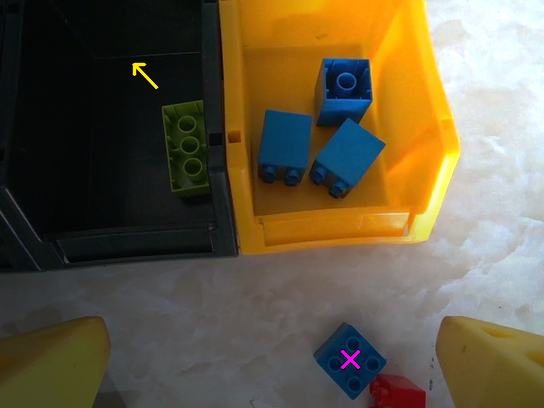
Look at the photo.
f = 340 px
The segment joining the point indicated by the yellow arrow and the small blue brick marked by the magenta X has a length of 26.9 cm.
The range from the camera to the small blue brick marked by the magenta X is 20.5 cm.
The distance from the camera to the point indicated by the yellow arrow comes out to 26.6 cm.
